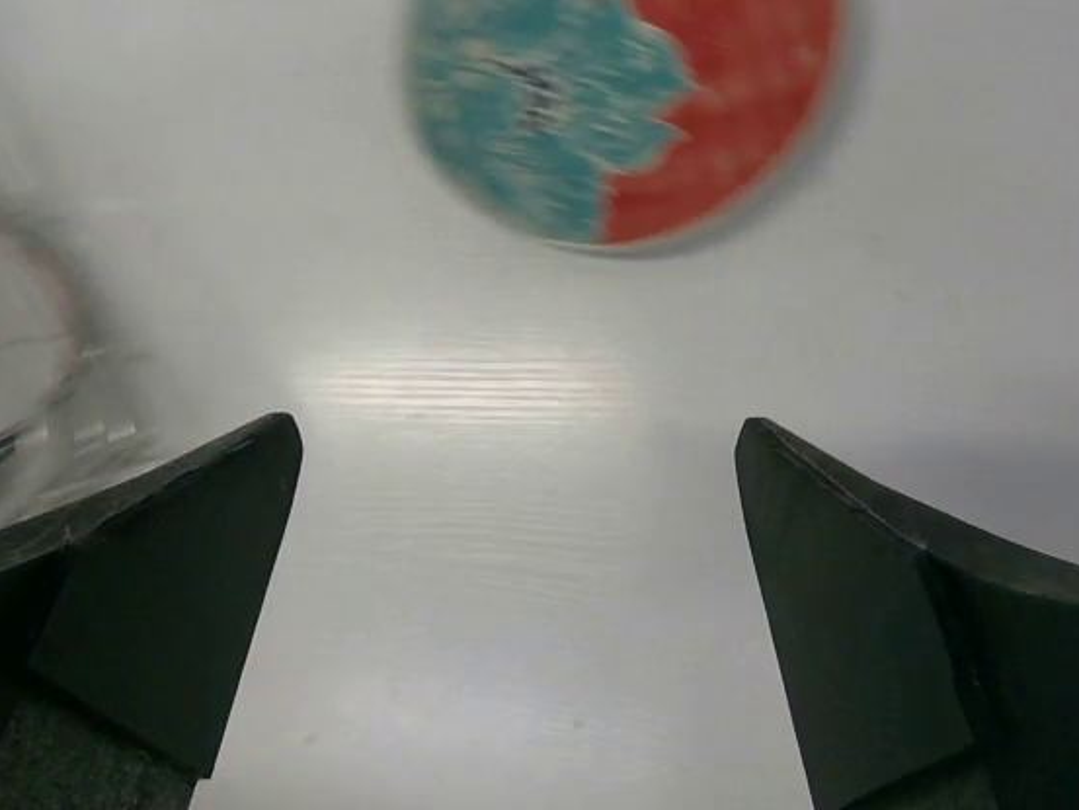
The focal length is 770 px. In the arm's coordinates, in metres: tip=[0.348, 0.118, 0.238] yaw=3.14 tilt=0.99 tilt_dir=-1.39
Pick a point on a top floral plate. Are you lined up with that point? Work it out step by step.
Top floral plate: at (625, 34)
Going straight down, the gripper lands at: (658, 422)
Gap right in the picture ≈ -0.009 m
Gap up in the picture ≈ 0.176 m
Picture right, in the arm's axes = (cos(yaw), sin(yaw)) = (cos(3.14), sin(3.14)) = (-1.000, 0.002)
Picture up, in the arm's axes = (-sin(yaw), cos(yaw)) = (-0.002, -1.000)
Move = gap right × picture right + gap up × picture up = -0.009 × (-1.000, 0.002) + 0.176 × (-0.002, -1.000) = (0.009, -0.176) m
Target = tip + move = (0.348, 0.118) + (0.009, -0.176) = (0.357, -0.058) m
Length of the move = √(0.009² + (-0.176)²) = 0.176 m
Lined up (within 0.02 m)? 0.176 ≥ 0.02, so no
